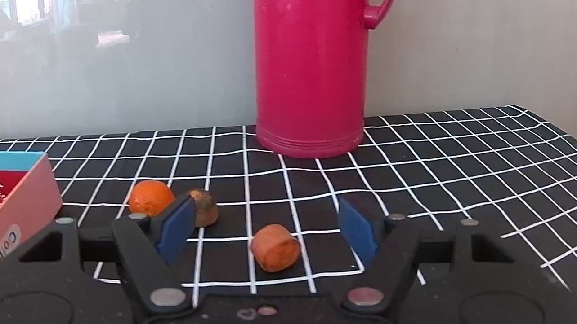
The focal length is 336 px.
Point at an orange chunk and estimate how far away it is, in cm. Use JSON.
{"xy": [276, 247], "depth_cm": 20.8}
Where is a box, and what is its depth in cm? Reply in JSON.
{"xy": [29, 199], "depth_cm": 21.9}
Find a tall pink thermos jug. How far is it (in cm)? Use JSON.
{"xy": [308, 19], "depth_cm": 32.2}
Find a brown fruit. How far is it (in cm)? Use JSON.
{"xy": [204, 207], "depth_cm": 25.9}
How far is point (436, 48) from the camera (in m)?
0.46
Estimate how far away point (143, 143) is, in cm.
40.7
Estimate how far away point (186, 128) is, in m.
0.44
